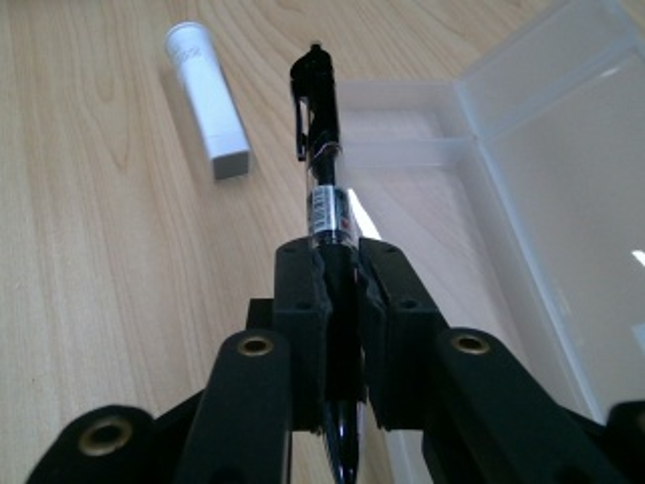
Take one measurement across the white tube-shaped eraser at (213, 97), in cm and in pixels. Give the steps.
True size ≈ 2.1 cm
Edge pixels: (189, 107), (229, 92)
Size in pixels = √((229 − 189)² + (107 − 92)²) = 43 px
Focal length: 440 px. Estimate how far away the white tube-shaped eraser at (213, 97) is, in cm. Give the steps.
Depth = focal length × true size / size in pixels = 440 × 2.1 / 43 = 21.5 cm
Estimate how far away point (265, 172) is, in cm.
22.0
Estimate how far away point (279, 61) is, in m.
0.261
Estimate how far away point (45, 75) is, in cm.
23.8
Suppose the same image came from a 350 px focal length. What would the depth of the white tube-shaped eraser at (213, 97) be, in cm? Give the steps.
Depth = focal length × true size / size in pixels = 350 × 2.1 / 43 = 17.1 cm
